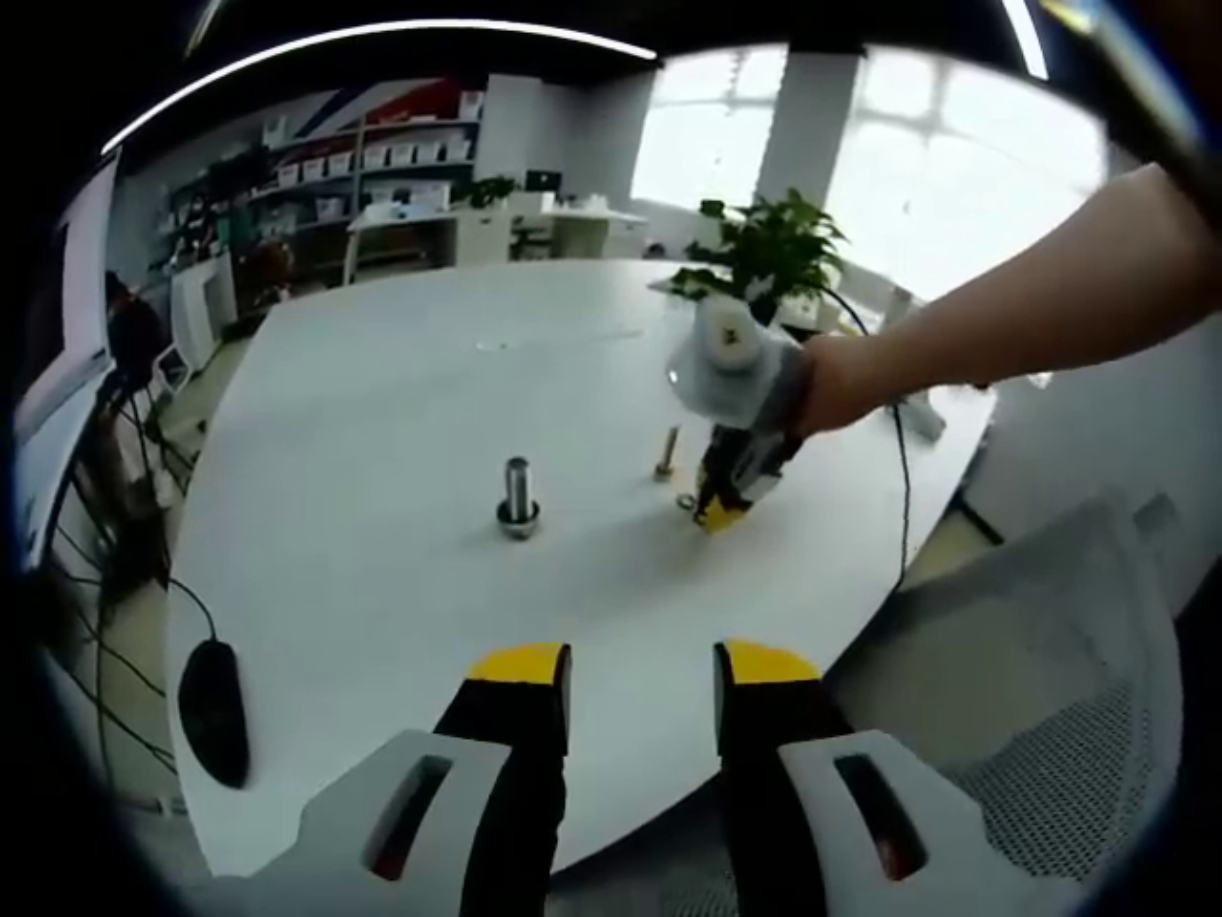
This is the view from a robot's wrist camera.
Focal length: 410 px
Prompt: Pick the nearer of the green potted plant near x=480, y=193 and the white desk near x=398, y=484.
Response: The white desk

